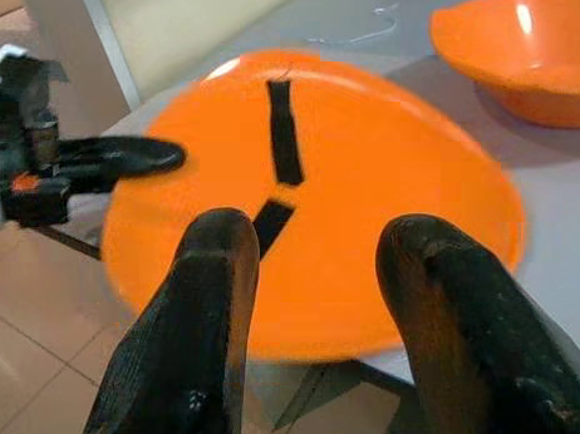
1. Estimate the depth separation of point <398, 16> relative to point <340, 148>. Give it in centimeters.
approximately 22.5 cm
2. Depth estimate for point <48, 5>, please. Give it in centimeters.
approximately 48.7 cm
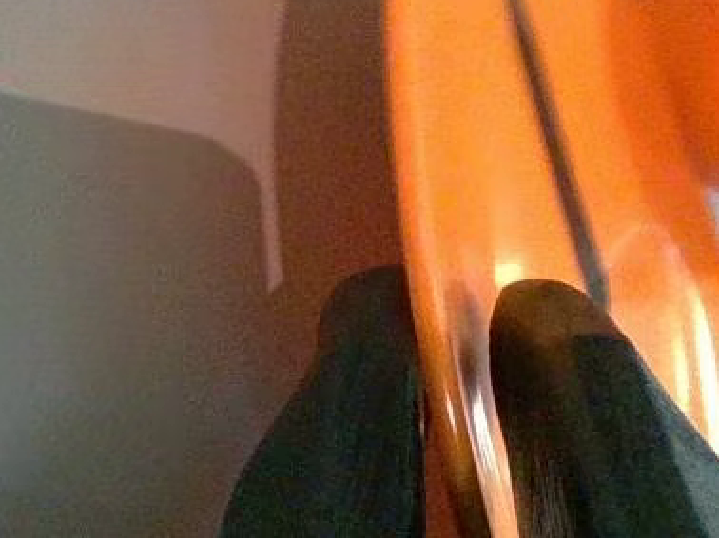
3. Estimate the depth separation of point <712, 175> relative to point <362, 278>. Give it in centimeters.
approximately 15.0 cm
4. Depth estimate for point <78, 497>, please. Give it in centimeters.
approximately 8.4 cm
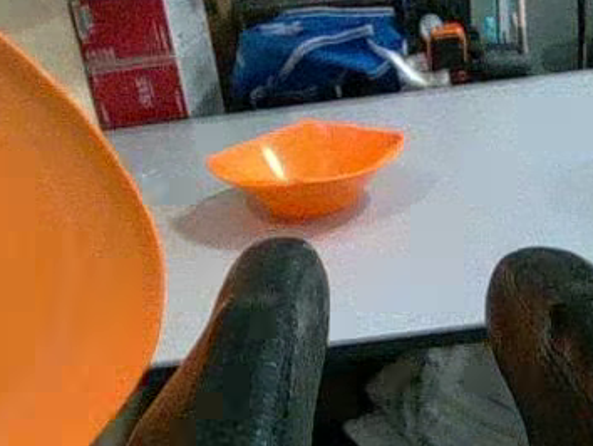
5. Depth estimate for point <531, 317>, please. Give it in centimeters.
approximately 8.1 cm
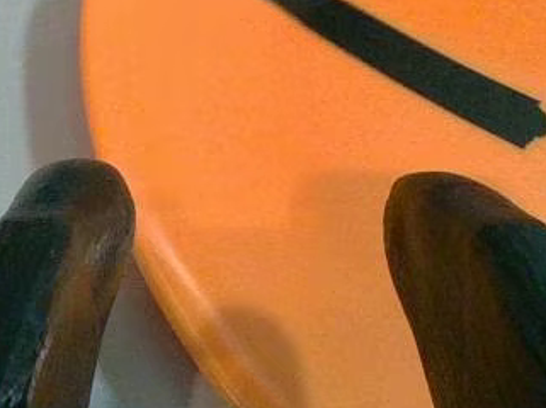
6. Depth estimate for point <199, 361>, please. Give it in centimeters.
approximately 11.4 cm
